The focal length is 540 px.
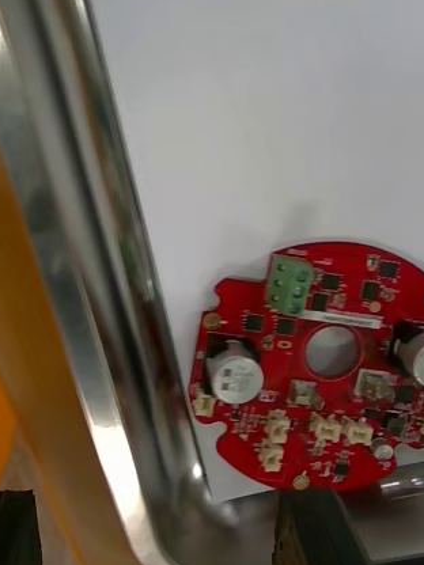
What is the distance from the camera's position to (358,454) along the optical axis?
0.194 metres

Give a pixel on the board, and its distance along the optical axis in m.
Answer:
[322,361], 0.186 m

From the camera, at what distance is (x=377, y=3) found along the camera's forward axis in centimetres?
14.9

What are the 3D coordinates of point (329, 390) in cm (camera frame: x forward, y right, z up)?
(18.7, 3.9, -3.6)

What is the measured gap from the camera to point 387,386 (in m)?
0.189

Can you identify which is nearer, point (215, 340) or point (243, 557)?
point (215, 340)

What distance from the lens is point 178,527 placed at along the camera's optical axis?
193mm

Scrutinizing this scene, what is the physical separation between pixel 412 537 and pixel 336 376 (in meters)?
0.065

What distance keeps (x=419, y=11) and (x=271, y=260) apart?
8.3 centimetres

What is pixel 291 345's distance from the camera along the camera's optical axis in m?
0.181

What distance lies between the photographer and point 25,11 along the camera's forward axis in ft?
0.404

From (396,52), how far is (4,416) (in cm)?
17.0

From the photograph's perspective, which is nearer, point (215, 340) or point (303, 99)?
point (303, 99)

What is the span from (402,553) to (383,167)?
0.133 meters

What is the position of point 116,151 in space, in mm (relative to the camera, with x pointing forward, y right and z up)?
(155, -28, 39)

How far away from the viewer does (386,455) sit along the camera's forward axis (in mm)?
193

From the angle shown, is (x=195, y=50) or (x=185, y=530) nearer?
(x=195, y=50)

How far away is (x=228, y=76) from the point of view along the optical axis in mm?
152
